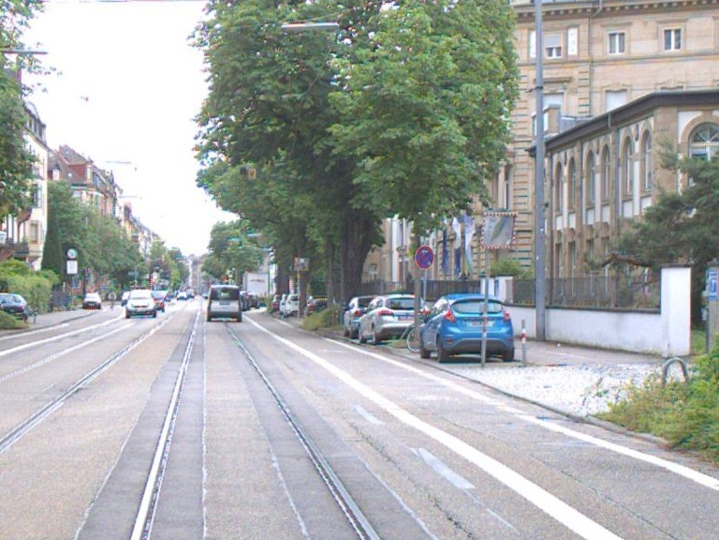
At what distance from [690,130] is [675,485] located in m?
42.7

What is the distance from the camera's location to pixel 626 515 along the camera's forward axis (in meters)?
10.8

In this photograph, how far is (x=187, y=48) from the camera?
5790 centimetres

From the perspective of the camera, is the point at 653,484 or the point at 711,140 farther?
the point at 711,140

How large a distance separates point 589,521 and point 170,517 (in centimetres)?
283

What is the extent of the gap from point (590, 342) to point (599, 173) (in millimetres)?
23586

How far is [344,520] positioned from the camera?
10.1 m

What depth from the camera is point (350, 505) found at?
36.3ft

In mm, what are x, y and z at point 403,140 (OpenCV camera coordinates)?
(1180, -3339, 41092)

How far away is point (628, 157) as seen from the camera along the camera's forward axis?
58.8 m

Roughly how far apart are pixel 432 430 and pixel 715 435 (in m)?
3.05

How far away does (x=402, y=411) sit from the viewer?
19.8 meters

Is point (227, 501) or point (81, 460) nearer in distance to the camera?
point (227, 501)

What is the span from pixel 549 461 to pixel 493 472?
1.26m

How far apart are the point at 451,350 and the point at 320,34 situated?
21804mm

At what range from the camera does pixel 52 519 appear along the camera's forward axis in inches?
388

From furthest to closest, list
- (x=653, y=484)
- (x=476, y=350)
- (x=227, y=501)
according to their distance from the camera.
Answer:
(x=476, y=350), (x=653, y=484), (x=227, y=501)

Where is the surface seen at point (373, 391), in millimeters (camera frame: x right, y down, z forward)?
(200, 1808, 23623)

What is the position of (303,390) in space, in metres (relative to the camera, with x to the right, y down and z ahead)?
(-0.86, 1.77, 23.25)

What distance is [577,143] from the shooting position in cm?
6517

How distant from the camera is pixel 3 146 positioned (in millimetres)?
58152

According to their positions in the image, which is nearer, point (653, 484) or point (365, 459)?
point (653, 484)

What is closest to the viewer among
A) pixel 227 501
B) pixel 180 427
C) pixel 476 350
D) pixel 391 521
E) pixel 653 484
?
pixel 391 521
